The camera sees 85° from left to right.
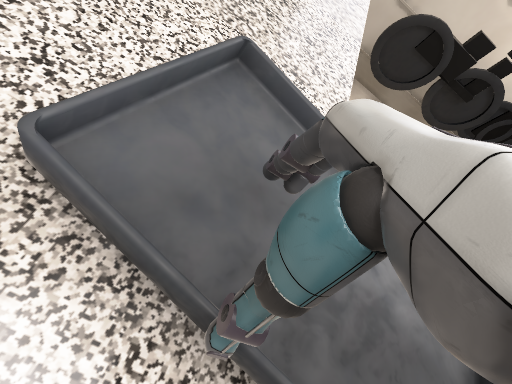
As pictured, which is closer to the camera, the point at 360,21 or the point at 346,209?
the point at 346,209

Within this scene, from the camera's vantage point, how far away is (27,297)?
0.635 ft

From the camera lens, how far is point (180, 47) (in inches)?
14.66

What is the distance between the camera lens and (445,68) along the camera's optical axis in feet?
6.753

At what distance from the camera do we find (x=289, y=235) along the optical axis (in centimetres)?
10.9

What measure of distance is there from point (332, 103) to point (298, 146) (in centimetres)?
37.0

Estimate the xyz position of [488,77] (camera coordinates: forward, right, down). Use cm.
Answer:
(204.6, 169.5, -83.5)

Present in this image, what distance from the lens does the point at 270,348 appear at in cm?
25.0

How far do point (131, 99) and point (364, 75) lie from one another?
286.2 cm

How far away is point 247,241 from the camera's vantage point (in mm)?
285

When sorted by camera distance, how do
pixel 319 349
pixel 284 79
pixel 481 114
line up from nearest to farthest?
pixel 319 349
pixel 284 79
pixel 481 114

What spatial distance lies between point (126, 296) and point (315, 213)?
0.191 m

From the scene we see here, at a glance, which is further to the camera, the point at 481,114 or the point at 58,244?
the point at 481,114

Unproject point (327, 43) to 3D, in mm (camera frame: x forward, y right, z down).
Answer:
(609, 155, -322)

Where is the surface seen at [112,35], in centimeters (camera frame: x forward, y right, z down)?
(32.4, -16.5, -18.0)

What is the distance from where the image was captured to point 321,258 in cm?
10.0

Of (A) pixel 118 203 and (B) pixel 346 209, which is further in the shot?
(A) pixel 118 203

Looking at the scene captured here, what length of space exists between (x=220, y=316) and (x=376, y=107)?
135 mm

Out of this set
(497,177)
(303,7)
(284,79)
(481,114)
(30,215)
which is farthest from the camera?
(481,114)

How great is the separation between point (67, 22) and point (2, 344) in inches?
12.07

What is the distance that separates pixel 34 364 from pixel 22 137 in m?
0.151

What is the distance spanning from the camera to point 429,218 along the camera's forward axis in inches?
2.81

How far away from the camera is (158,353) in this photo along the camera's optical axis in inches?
8.60
